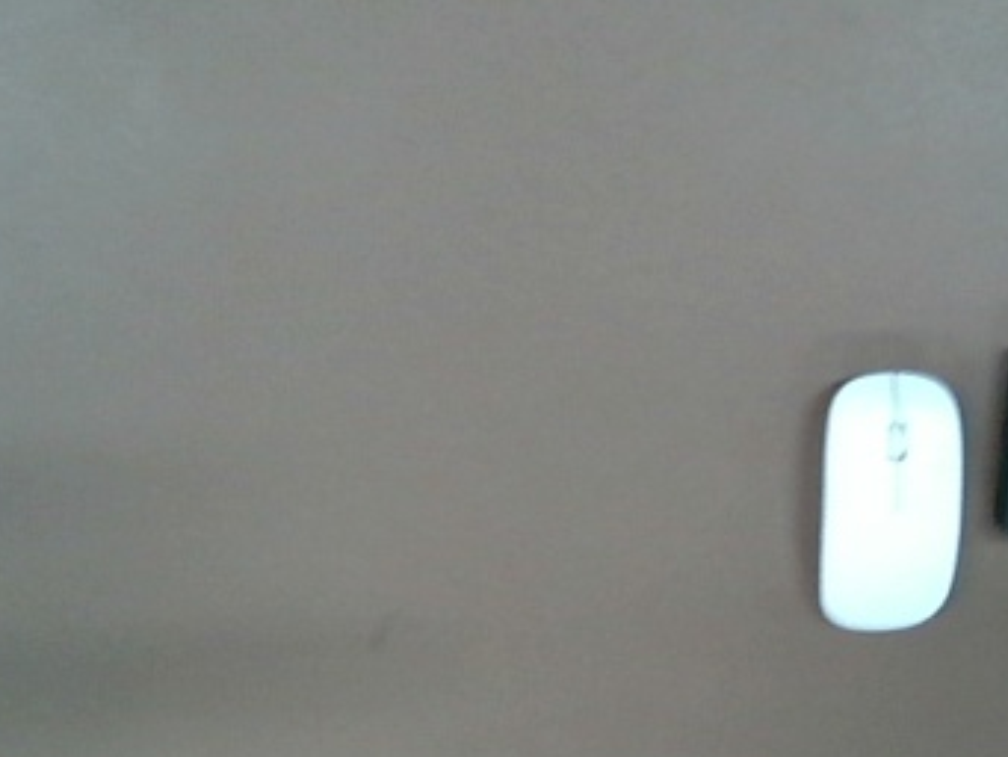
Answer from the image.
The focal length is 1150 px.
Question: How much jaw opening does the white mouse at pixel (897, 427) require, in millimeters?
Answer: 59 mm

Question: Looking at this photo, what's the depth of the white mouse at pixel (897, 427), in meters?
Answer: 0.473 m

